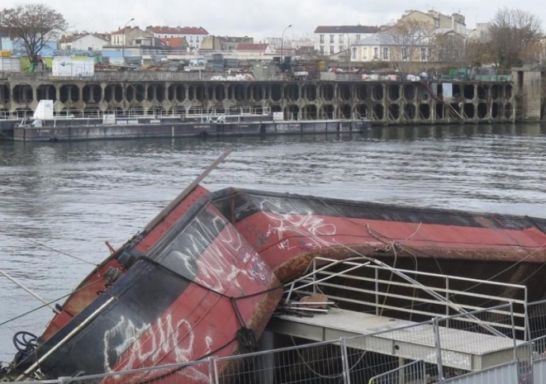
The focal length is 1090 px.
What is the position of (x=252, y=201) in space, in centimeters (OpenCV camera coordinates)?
(-42, 20, 2244)

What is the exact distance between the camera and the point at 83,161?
74.6 meters

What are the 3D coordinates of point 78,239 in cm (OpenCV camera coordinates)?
(-708, 172, 4020)

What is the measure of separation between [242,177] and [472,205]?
1784 cm

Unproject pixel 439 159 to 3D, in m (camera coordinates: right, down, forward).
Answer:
(11.40, -2.22, 74.54)

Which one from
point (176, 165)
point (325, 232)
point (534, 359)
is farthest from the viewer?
point (176, 165)

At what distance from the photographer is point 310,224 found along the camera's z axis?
22604mm

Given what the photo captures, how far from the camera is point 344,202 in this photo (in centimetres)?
2391

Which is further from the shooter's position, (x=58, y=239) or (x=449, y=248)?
(x=58, y=239)

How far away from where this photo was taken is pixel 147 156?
7840 cm

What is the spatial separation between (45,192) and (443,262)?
35.3 meters

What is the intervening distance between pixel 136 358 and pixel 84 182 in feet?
142

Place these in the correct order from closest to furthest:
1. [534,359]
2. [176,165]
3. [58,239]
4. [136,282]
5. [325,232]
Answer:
[534,359] < [136,282] < [325,232] < [58,239] < [176,165]

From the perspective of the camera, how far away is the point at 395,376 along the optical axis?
16158mm

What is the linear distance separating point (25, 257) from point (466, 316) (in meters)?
22.7

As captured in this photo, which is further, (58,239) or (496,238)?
(58,239)

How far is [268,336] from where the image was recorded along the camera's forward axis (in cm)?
2007

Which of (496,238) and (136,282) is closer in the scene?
(136,282)

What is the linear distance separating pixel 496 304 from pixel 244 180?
3798cm

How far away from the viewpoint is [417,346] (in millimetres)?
16260

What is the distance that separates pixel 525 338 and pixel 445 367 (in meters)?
1.30

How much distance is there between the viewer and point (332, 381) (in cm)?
1863

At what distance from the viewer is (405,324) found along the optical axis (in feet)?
59.1
